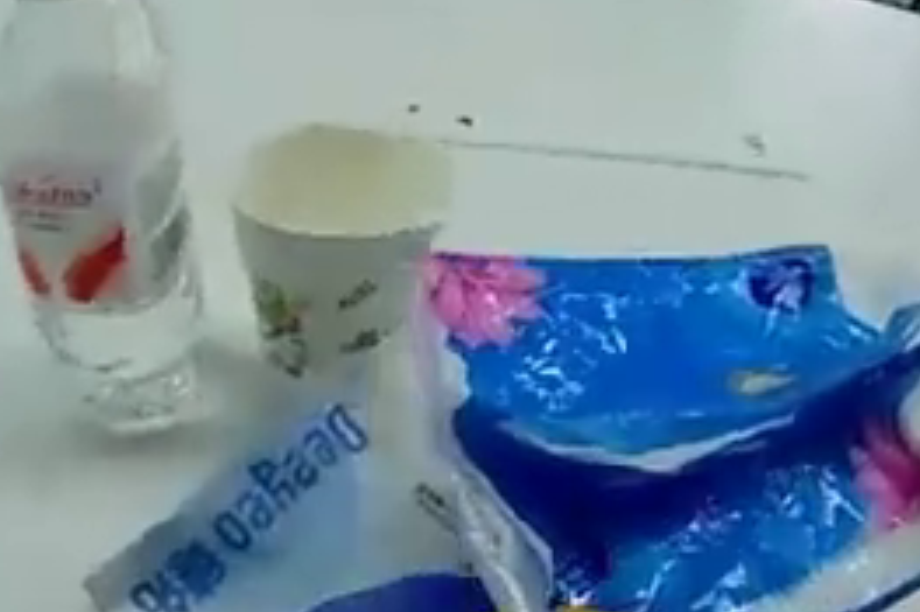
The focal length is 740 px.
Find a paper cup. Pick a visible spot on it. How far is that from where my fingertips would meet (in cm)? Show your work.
Where the fingertips would meet: pixel (522, 576), depth: about 12.4 cm
Paper cup: pixel (341, 208), depth: about 21.8 cm
Ahead = object depth - fingertip depth = 21.8 - 12.4 = 9.4 cm
Right of the fingertips: about -5.7 cm
Down from the fingertips: about -7.6 cm
Distance = sqrt(ahead^2 + right^2 + down^2) = sqrt(9.4^2 + (-5.7)^2 + (-7.6)^2) = 13.4 cm
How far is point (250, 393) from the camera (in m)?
0.255
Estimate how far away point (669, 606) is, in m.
0.127
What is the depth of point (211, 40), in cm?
48.9
